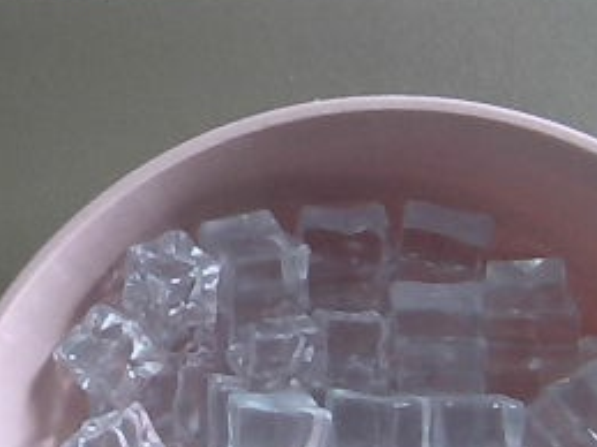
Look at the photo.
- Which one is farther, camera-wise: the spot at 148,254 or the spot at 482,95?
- The spot at 482,95.
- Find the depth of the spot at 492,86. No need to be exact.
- 13 inches.
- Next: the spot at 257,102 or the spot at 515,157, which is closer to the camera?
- The spot at 515,157.
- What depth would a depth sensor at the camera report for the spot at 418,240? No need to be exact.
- 11 inches.
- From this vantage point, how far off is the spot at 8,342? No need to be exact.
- 9 inches.
